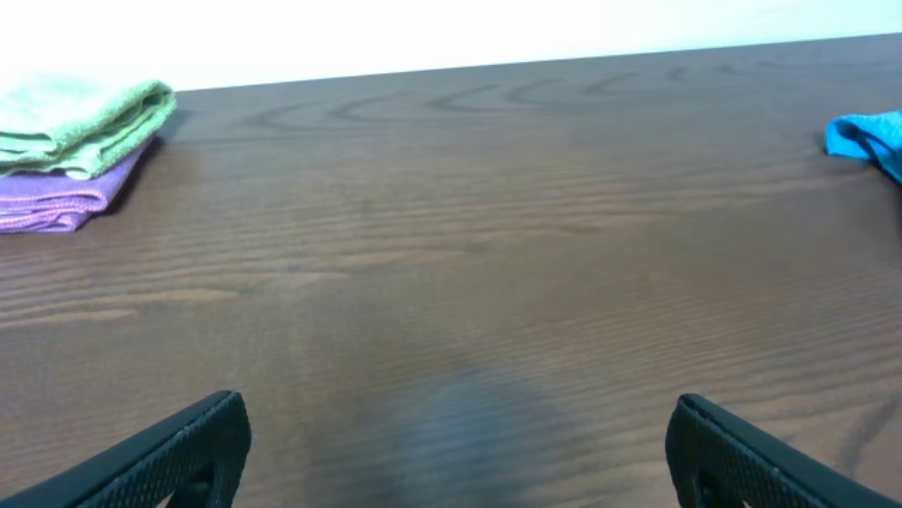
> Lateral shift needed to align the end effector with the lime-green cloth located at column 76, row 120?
Approximately 28.9 centimeters left.
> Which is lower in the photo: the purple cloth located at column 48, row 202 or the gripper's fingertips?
In the photo, the gripper's fingertips appear lower than the purple cloth located at column 48, row 202.
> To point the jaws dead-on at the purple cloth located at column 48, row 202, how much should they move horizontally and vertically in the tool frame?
Go 30.5 centimeters left and 4.2 centimeters down.
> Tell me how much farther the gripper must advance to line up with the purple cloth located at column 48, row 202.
I'd say 25.1 centimeters.
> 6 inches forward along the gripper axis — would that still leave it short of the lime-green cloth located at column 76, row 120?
yes
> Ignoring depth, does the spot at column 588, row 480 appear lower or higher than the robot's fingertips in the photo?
In the photo, the spot at column 588, row 480 appears lower than the robot's fingertips.
